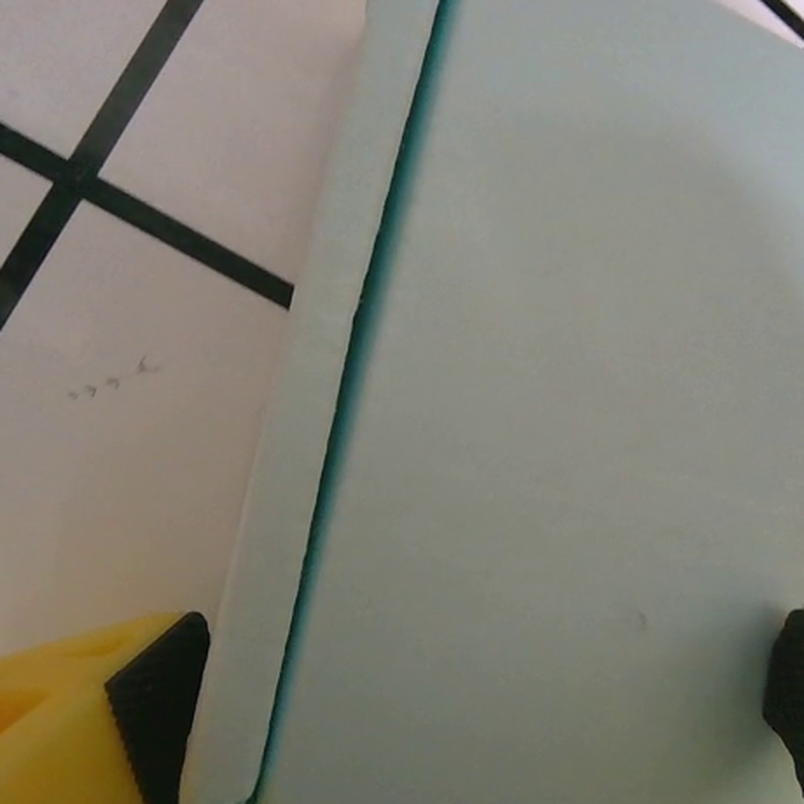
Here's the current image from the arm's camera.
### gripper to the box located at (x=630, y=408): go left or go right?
right

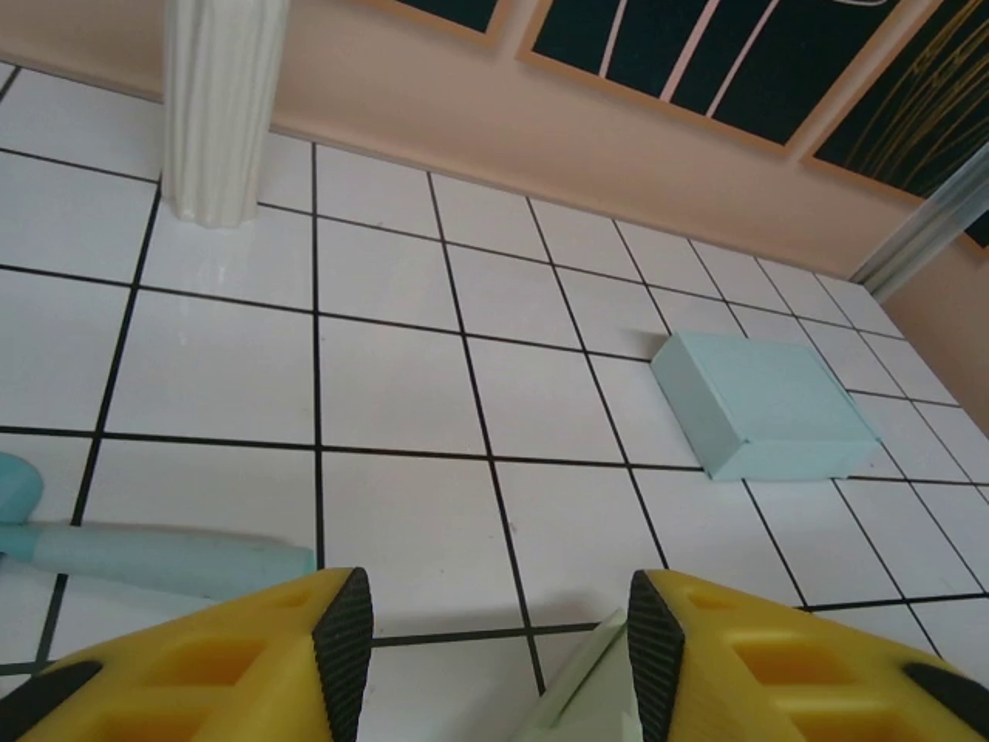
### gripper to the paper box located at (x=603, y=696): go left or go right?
right

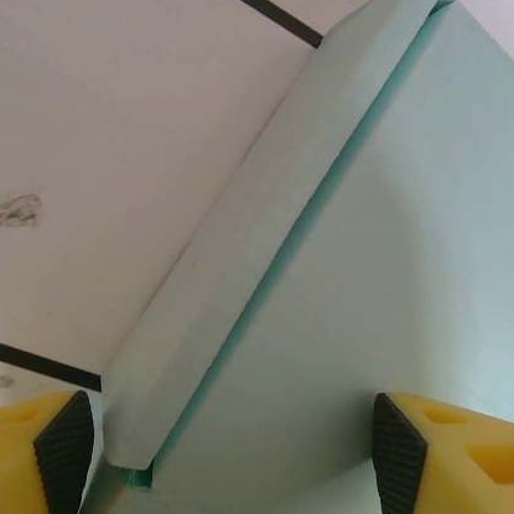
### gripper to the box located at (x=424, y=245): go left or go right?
right

